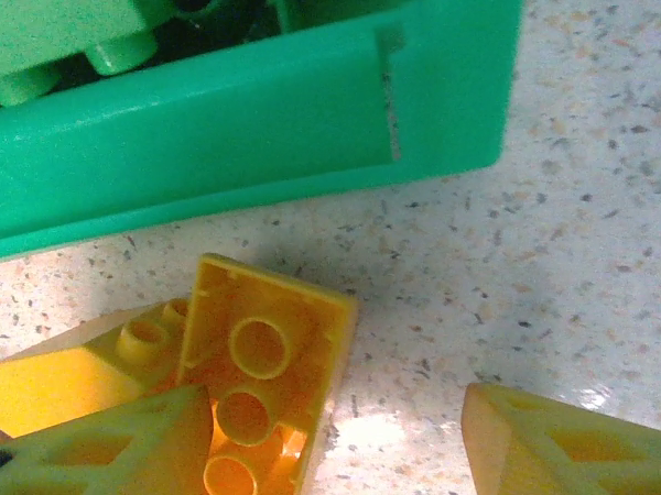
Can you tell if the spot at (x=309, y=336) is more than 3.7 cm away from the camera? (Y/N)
Y
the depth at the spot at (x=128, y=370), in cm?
8.5
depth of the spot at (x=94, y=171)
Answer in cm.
6.7
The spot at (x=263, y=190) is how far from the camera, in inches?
2.7
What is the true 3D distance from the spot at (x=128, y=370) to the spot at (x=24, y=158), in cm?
4.4
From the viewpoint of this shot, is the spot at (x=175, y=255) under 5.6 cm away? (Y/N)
N
